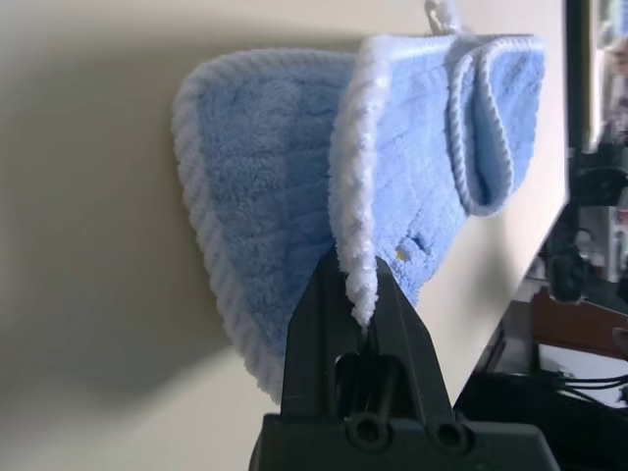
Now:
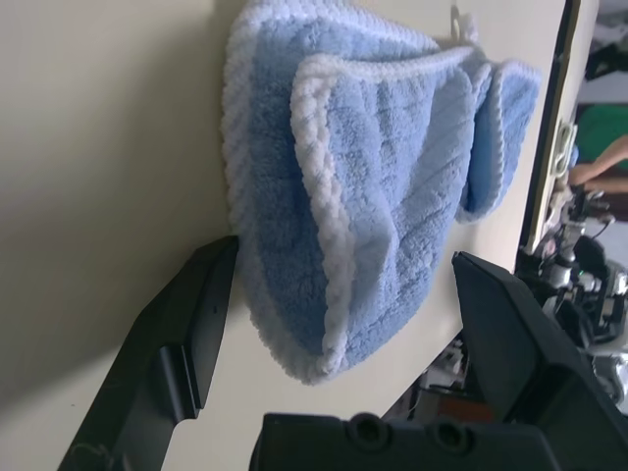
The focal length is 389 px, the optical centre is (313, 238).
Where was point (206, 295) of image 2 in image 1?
on the gripper
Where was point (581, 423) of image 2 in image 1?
on the gripper
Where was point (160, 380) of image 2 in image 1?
on the gripper
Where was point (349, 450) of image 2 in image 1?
on the gripper
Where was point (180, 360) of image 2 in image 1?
on the gripper
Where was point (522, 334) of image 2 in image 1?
on the gripper
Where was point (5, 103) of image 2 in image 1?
out of view
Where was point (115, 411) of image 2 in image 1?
on the gripper
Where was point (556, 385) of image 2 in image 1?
on the gripper
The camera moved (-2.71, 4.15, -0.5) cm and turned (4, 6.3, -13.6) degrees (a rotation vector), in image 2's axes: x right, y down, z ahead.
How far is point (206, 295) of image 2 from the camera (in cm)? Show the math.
Match in image 1: it moves with the camera, so can't triangulate
Depth by eye ≈ 8.9 cm
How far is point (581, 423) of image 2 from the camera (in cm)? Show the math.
Match in image 1: it moves with the camera, so can't triangulate
Depth by eye ≈ 7.2 cm
